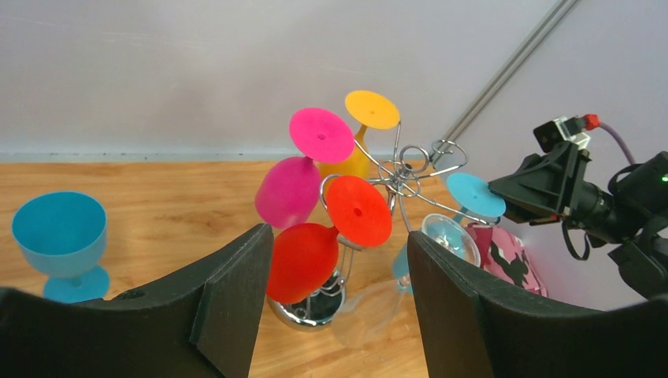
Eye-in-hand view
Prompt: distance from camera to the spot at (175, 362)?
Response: Roughly 0.065 metres

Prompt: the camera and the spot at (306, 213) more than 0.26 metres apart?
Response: Yes

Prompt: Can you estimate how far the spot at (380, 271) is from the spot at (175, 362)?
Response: Roughly 0.670 metres

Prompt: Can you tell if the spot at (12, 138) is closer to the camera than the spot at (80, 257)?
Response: No

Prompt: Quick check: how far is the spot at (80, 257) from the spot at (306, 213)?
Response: Roughly 0.251 metres

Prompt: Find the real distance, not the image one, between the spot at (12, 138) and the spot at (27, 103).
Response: Roughly 0.080 metres

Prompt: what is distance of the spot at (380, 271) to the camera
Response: Roughly 0.712 metres

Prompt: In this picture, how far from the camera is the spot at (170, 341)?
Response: Roughly 0.062 metres

